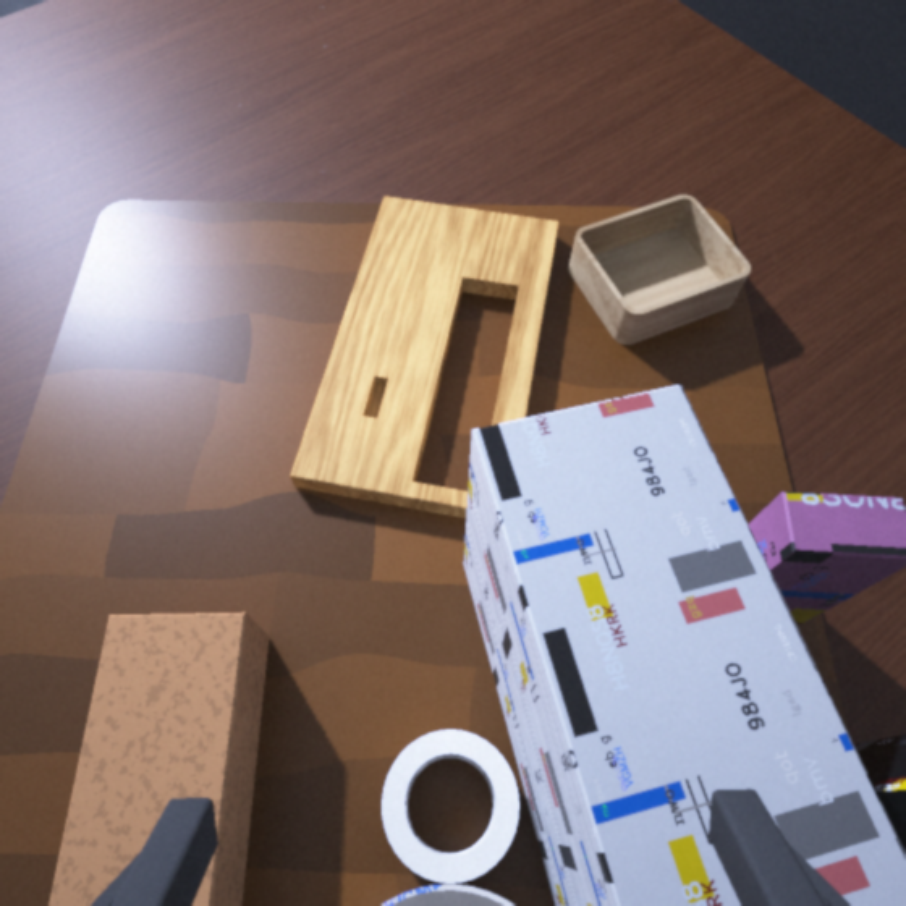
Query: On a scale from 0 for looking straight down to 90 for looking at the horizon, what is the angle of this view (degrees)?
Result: 28
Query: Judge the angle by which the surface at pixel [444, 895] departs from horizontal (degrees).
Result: 66
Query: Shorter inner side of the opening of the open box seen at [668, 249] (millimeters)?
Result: 56
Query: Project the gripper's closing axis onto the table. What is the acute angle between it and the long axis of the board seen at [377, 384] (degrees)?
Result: 78
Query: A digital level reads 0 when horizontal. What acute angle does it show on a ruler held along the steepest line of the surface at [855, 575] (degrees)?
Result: 90
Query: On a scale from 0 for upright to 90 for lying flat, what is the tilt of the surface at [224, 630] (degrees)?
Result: 90
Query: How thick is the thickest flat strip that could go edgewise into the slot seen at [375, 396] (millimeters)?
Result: 7
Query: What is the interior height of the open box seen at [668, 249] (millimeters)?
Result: 22
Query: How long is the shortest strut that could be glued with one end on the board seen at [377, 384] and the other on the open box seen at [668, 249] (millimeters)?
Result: 10
